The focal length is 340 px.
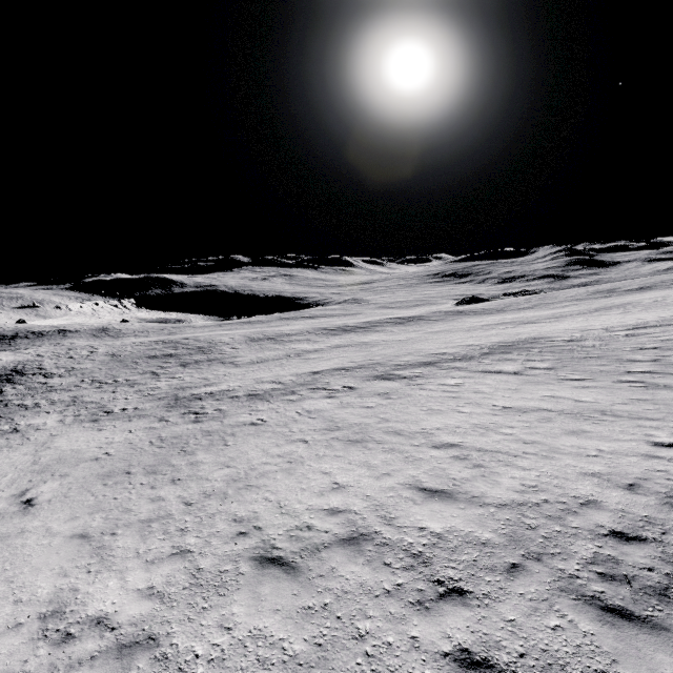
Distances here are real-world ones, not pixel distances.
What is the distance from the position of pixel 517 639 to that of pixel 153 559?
7.26 meters

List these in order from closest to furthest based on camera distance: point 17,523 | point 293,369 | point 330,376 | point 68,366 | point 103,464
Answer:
1. point 17,523
2. point 103,464
3. point 330,376
4. point 293,369
5. point 68,366

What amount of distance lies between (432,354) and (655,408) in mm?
14716

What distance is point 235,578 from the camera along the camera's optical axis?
21.7 feet

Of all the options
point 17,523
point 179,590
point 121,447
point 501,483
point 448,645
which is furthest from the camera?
point 121,447

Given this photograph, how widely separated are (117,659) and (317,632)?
10.4 feet

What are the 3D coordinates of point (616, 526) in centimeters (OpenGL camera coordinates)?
(558, -378, -670)

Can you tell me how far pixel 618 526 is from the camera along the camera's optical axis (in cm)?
669

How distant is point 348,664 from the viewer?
4.76 m

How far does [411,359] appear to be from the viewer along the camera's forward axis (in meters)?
25.5

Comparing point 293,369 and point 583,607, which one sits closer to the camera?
point 583,607

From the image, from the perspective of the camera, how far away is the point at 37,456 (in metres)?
16.5

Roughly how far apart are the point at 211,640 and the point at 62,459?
14823mm

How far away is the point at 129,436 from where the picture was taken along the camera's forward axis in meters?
17.2

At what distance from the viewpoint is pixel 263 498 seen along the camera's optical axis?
9375mm

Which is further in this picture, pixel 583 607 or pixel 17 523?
pixel 17 523

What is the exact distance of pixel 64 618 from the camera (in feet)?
20.5

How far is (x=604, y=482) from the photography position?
8.08m

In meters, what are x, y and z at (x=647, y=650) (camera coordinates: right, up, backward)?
(4.14, -4.19, -4.49)

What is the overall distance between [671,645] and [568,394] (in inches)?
431

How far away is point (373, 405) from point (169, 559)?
10.3 m

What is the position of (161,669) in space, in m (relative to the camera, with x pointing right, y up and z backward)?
(-2.61, -4.96, -5.02)

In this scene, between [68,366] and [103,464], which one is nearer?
[103,464]
